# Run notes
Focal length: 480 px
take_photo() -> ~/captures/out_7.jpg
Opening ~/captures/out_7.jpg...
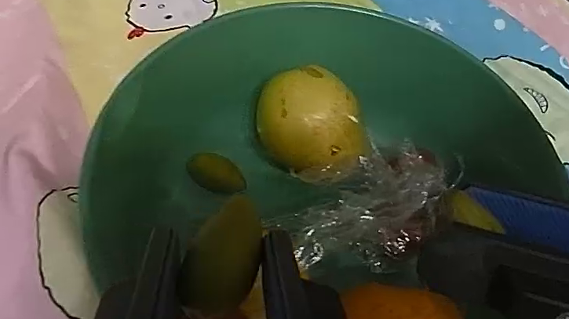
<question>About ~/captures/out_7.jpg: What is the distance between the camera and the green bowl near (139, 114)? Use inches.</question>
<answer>8.2 inches</answer>
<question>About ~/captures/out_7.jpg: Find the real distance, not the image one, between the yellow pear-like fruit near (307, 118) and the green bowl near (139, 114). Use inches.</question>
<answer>3.1 inches</answer>
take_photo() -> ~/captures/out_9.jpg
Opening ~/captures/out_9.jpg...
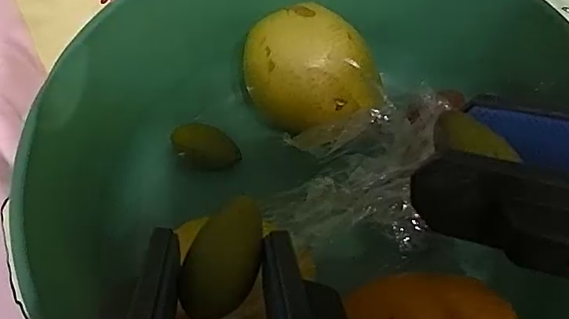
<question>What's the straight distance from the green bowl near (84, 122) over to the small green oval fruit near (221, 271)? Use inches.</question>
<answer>3.3 inches</answer>
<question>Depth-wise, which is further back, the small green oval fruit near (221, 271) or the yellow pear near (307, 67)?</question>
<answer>The yellow pear</answer>
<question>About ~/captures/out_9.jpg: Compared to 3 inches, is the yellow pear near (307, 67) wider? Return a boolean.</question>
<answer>False</answer>
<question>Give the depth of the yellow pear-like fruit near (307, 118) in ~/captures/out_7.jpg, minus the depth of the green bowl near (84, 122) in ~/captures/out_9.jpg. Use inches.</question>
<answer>2.4 inches</answer>
